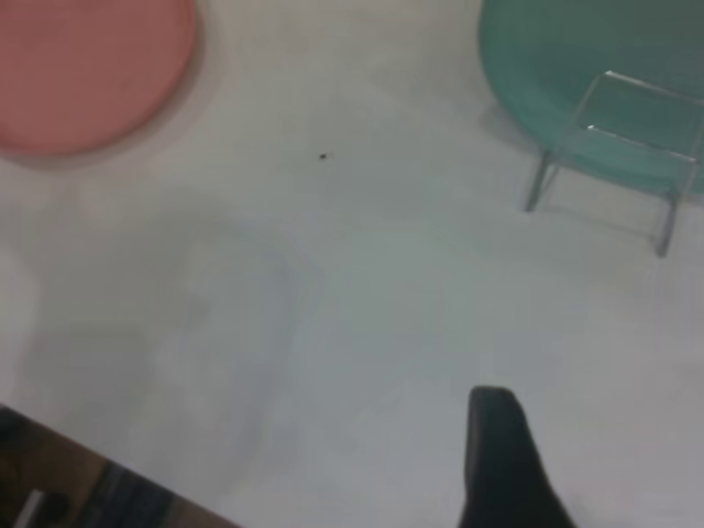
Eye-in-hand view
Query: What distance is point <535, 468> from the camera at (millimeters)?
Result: 97mm
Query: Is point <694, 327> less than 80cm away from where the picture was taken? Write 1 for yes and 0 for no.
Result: 1
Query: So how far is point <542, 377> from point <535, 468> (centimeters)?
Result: 32.2cm
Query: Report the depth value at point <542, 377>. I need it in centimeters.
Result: 40.4cm
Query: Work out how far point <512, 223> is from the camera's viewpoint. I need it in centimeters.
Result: 44.6cm
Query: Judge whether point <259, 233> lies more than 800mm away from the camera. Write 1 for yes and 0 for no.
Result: 0
